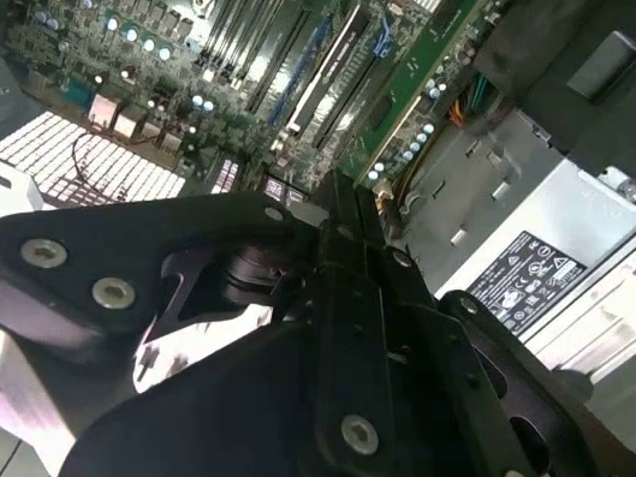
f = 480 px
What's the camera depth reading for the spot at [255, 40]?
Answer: 13.7in
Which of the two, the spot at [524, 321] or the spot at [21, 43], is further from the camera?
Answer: the spot at [21, 43]
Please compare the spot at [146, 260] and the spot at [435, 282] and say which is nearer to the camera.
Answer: the spot at [146, 260]
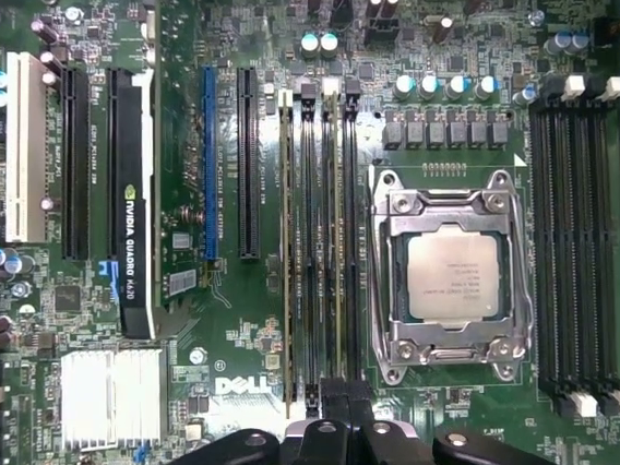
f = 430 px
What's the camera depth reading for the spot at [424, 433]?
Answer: 8.1in
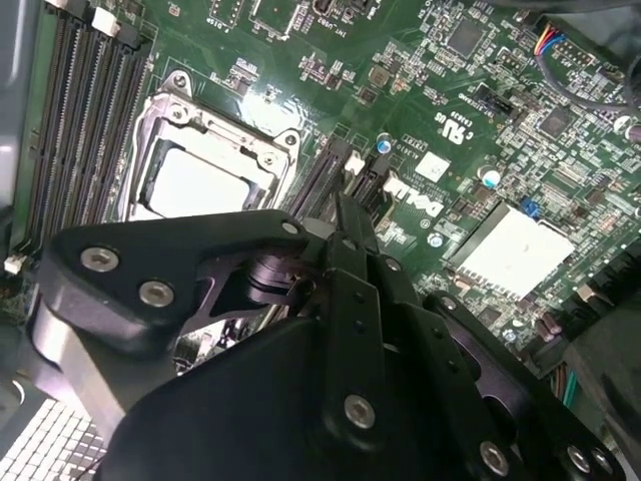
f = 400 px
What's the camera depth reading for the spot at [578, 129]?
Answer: 7.1in
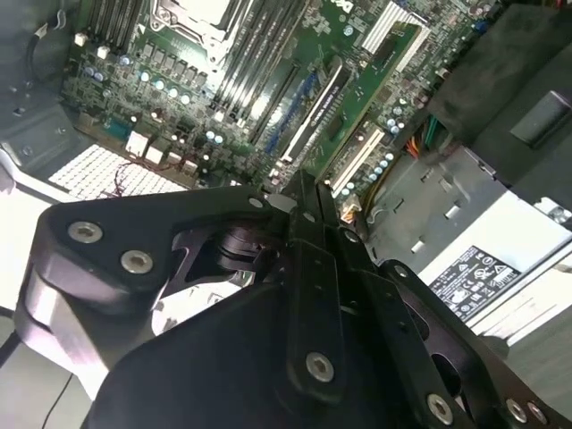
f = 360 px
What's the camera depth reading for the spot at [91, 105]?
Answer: 13.9in
